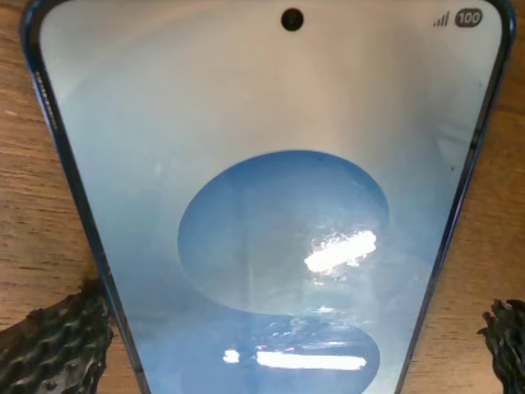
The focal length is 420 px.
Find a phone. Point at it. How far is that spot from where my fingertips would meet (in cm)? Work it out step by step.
Where the fingertips would meet: pixel (303, 319), depth: about 9.5 cm
Phone: pixel (268, 106), depth: about 7.5 cm
Forward = object depth - fingertip depth = 7.5 - 9.5 = -2.0 cm
Right of the fingertips: about -0.6 cm
Down from the fingertips: about -4.6 cm
Straight-line distance = sqrt(forward^2 + right^2 + down^2) = sqrt((-2.0)^2 + (-0.6)^2 + (-4.6)^2) = 5.1 cm
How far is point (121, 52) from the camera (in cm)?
6.6
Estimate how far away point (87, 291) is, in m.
0.095
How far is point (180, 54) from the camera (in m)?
0.068
